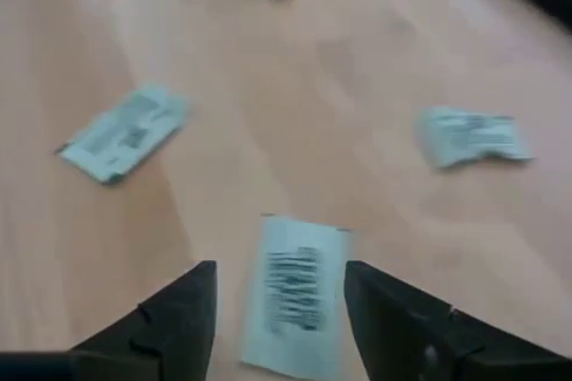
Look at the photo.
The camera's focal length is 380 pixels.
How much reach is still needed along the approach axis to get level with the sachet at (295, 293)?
2.7 cm forward.
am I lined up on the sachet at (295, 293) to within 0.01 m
No
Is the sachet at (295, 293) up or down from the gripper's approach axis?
Down.
